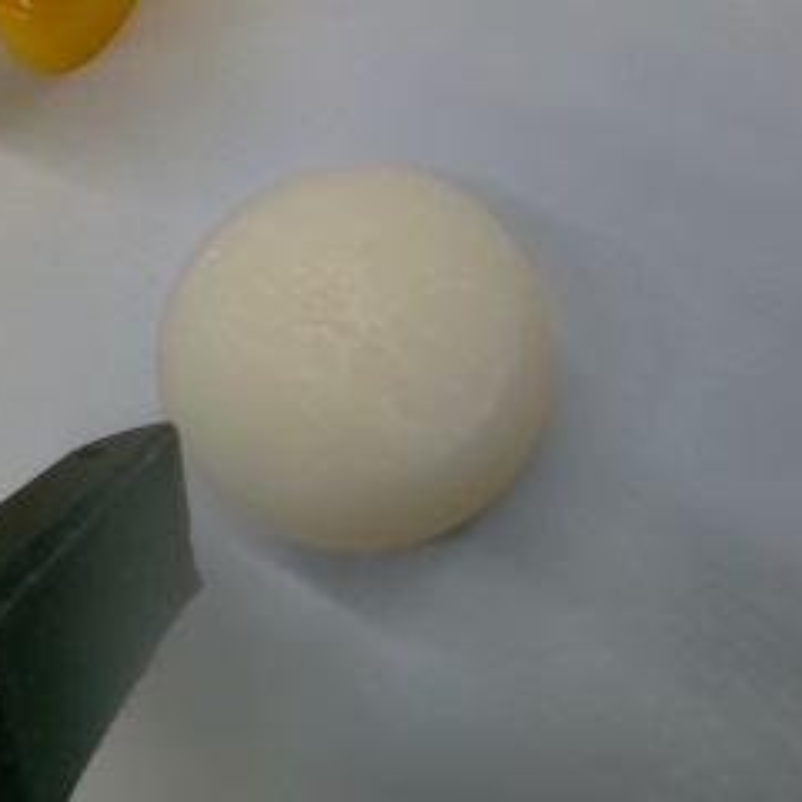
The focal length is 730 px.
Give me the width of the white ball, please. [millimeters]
About 64 mm.
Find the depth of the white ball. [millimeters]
About 113 mm.
